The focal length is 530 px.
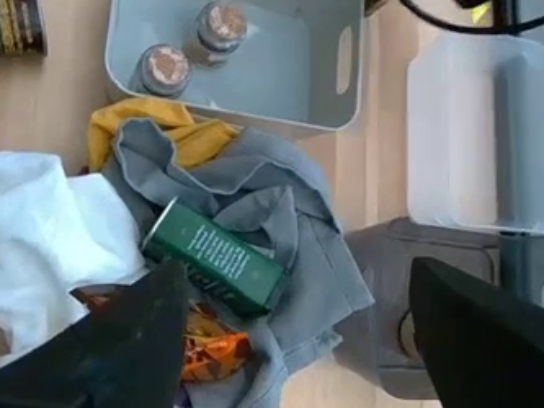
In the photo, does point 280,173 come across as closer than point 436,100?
Yes

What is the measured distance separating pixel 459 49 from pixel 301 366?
0.373 meters

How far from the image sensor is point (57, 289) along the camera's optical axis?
0.282 m

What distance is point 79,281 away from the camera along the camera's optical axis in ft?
0.901

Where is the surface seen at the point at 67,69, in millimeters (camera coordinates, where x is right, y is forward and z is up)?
(-166, 419, 109)

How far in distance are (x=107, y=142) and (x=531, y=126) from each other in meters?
0.423

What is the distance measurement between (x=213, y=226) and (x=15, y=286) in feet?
0.370

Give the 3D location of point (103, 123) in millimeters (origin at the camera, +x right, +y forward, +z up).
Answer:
(-109, 337, 53)

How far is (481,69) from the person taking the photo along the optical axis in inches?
22.94

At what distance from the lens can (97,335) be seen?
0.071 meters

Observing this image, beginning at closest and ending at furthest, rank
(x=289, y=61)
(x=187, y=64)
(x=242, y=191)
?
(x=242, y=191) → (x=187, y=64) → (x=289, y=61)

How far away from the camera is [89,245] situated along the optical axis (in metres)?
0.286

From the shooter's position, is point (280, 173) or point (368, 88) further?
point (368, 88)

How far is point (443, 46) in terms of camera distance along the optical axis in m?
0.495

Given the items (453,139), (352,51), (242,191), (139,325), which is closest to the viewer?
(139,325)

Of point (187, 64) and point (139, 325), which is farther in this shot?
point (187, 64)

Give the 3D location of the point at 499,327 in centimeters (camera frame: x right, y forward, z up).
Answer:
(3.2, 7.7, -1.7)

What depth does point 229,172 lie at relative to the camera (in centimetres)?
33.4

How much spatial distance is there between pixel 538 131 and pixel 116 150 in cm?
42.2

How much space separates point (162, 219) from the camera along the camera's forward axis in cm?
29.8

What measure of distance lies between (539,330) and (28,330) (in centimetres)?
27.3

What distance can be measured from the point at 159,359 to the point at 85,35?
40.6 centimetres

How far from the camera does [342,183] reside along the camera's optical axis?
50.3 centimetres
